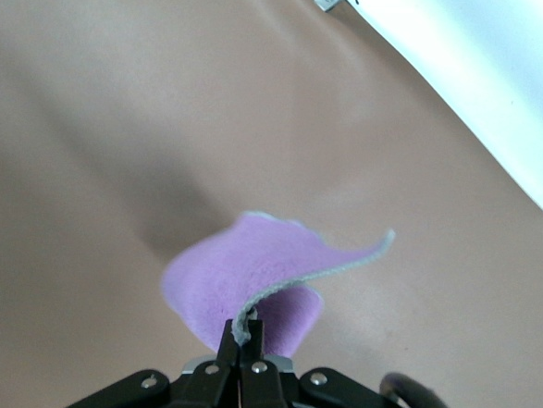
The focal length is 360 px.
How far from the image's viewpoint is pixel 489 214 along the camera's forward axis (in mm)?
505

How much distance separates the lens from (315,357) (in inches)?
19.03

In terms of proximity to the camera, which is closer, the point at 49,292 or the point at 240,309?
the point at 240,309

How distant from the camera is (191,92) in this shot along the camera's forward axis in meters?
0.51

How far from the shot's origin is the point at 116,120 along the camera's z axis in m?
0.50

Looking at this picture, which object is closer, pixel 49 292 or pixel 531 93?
pixel 49 292

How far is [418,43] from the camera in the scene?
20.43 inches

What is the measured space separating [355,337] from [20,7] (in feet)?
2.18

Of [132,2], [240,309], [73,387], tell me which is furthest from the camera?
[132,2]

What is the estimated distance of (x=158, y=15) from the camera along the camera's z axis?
51.4 cm

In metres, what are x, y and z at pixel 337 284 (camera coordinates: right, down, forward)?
(0.090, 0.111, 0.492)

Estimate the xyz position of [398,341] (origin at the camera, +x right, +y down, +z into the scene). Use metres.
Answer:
(0.174, 0.189, 0.489)

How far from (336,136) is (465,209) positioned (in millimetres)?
210

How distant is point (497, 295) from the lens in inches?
19.57

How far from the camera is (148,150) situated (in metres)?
0.50

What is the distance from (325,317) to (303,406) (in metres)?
0.40

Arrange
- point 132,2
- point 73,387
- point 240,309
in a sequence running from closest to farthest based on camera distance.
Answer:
point 240,309, point 73,387, point 132,2

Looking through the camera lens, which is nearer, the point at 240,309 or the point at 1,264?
the point at 240,309

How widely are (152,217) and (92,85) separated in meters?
0.21

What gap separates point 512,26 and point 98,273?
0.69 m

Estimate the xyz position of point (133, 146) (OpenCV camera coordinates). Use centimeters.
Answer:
(-19.2, -8.0, 49.7)

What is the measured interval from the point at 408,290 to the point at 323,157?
0.720ft

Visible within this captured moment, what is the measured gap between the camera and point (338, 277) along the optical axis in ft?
1.62
